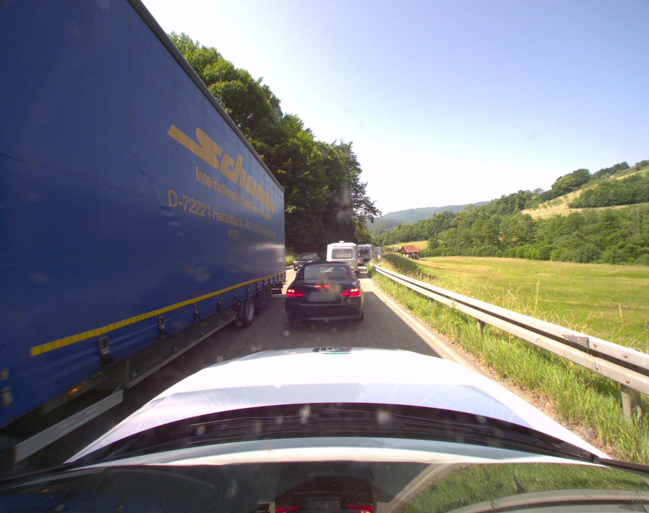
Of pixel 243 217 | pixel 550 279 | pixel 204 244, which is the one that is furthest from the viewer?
pixel 550 279

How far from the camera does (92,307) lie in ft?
6.00

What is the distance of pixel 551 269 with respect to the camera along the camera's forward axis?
60.6 m

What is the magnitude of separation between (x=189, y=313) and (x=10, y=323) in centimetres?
140

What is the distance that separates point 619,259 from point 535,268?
74.4 ft

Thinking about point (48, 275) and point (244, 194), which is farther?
point (244, 194)

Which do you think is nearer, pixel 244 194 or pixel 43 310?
pixel 43 310

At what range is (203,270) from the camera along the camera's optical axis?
3.40m

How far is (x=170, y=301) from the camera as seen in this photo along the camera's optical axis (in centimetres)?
269

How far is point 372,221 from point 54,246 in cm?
7009

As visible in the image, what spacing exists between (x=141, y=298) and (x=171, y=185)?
4.16 ft

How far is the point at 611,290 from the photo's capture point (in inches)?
1331

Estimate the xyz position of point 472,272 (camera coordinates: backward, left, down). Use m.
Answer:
(-65.23, -38.47, 4.57)

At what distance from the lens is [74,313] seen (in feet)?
5.68

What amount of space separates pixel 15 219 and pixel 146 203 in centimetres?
83

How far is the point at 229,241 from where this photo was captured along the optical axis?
4303 mm

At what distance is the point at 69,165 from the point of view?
72.0 inches

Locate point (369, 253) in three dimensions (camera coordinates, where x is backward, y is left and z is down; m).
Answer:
(-38.31, -6.37, -0.23)

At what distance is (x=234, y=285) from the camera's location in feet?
14.8

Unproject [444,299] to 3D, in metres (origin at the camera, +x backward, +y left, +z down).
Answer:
(-5.04, -2.39, 0.91)

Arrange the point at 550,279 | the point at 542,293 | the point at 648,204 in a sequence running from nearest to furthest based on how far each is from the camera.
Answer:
1. the point at 542,293
2. the point at 550,279
3. the point at 648,204

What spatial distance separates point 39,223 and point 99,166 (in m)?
0.61
